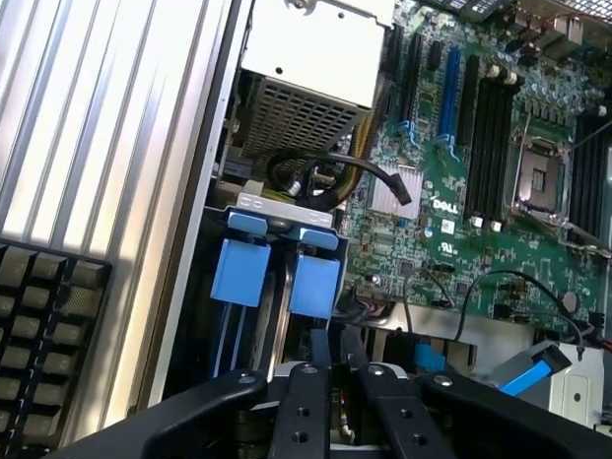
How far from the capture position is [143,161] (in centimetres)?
30.7

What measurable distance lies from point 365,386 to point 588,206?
0.403 meters

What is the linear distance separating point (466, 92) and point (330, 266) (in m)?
0.277

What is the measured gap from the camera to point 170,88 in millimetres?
319

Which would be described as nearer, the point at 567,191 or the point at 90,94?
the point at 90,94

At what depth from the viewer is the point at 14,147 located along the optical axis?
0.284 m

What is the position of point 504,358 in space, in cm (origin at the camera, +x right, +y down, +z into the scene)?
(18.6, 12.1, 36.1)

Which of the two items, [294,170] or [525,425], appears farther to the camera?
[294,170]

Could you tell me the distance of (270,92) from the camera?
18.1cm

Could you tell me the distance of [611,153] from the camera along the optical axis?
0.410 m

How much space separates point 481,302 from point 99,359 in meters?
0.321

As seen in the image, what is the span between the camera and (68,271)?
261 millimetres

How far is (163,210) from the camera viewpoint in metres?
0.307

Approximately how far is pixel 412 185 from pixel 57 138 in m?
0.285

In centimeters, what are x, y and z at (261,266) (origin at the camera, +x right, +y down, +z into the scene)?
(-1.9, 1.6, 16.7)

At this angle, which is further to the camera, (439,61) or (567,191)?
(567,191)

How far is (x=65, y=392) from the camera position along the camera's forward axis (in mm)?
249

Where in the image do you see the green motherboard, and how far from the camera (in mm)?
(453,203), 353 mm
